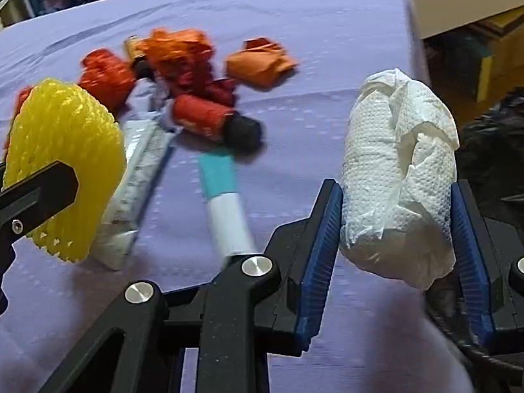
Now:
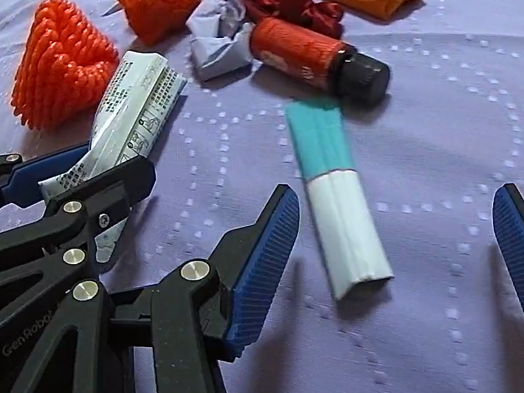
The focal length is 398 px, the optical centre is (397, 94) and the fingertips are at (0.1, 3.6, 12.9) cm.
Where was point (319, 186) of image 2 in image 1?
[213, 205]
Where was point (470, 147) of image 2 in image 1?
[317, 173]
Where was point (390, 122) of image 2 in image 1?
[265, 161]
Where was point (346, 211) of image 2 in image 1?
[228, 220]
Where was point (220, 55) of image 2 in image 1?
[152, 124]
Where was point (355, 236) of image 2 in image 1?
[233, 233]
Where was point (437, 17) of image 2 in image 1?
[306, 81]
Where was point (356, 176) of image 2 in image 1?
[237, 196]
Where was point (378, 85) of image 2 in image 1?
[254, 136]
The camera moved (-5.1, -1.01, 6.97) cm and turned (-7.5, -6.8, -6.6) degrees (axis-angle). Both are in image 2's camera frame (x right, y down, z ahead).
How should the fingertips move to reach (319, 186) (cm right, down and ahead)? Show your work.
Same point in image 1: (213, 205)
Lens distortion: too large to triangulate
Estimated depth ≈ 13.6 cm
Right of the camera ≈ -2.8 cm
Down from the camera ≈ 3.3 cm
Offset = (right, down, depth) - fingertips = (-2.8, 3.3, 13.6) - (0.1, 3.6, 12.9) = (-2.9, -0.3, 0.7) cm
Is that point where the fingertips would close? maybe
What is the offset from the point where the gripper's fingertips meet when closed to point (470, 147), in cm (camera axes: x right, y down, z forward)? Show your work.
Same point in image 1: (317, 173)
Lens distortion: small
Corrected for the turn = (317, 173) rotated by (7.5, 6.8, 6.6) degrees = (361, 112)
Parallax in x = 361 - 470 = -109 px
Pixels from centre = 361 - 397 = -36 px
Depth = (focal length · move right - pixels from centre · move ahead) / parallax = (398 · (-5.1) - (-36) · 6.97) / (-109) = (-2029.8 - (-250.92)) / (-109) = -1778.88 / (-109) = 16.3 cm
Right of the camera = (x - centre x) · depth / focal length = (470 - 397) · 16.3 / 398 = 3.0 cm
Down from the camera = (y - centre y) · depth / focal length = (147 - 94) · 16.3 / 398 = 2.2 cm
Offset = (right, down, depth) - fingertips = (3.0, 2.2, 16.3) - (0.1, 3.6, 12.9) = (2.9, -1.4, 3.4) cm
Is that point where the fingertips would close? no
